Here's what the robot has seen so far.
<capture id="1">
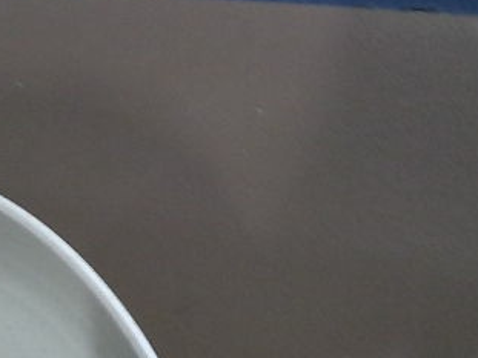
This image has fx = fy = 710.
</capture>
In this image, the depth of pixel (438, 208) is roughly 21.9 centimeters.
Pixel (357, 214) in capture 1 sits 22.4 centimeters from the camera.
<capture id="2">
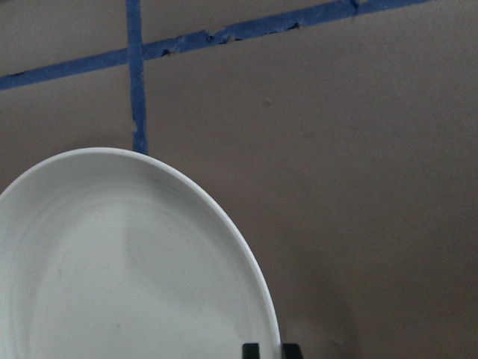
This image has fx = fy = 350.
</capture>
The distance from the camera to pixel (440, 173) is 16.0 centimeters.
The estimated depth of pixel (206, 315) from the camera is 18.6 centimeters.
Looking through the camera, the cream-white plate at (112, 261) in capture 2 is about 20.7 centimeters away.
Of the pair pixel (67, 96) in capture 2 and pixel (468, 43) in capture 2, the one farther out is pixel (67, 96) in capture 2.
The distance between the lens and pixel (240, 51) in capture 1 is 23.8 centimeters.
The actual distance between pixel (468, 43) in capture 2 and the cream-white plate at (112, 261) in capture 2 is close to 21.8 centimeters.
